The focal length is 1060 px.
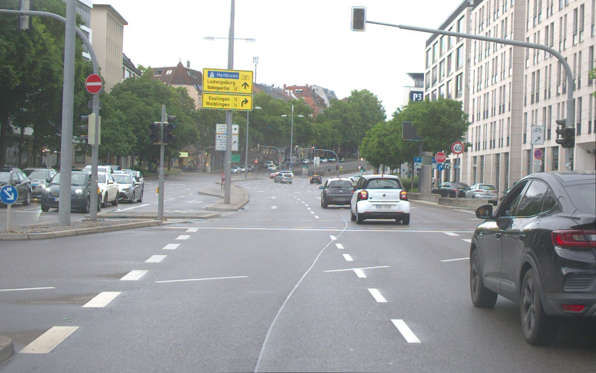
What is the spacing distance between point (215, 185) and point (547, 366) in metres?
69.3

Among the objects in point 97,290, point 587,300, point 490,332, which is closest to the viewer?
point 587,300

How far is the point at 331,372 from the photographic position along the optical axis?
333 inches

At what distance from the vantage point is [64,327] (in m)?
10.6

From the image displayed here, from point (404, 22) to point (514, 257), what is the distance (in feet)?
73.3

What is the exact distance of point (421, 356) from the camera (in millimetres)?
9295

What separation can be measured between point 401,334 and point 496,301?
166cm

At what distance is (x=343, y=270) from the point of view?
17228 millimetres

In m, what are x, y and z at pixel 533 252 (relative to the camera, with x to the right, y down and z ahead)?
(2.15, 0.63, 9.63)

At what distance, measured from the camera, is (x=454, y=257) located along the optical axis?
1946cm

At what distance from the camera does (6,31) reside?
167 feet

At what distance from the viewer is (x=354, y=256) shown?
19.7 metres

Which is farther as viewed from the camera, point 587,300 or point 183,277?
point 183,277

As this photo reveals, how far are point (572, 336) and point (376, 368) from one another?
1.60 metres

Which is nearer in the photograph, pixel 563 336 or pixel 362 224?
pixel 563 336

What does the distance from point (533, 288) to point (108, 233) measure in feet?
55.5

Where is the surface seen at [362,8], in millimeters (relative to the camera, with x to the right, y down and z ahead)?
(1994, -5164, 31788)

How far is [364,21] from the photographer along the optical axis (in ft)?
104

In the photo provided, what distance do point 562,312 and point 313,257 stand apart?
10654 mm

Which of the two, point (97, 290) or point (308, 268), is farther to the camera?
point (308, 268)

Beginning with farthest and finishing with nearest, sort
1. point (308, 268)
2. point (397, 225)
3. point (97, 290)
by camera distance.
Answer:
1. point (397, 225)
2. point (308, 268)
3. point (97, 290)

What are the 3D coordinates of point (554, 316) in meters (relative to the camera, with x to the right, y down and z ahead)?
(2.14, 1.10, 8.81)

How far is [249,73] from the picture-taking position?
53.4 meters
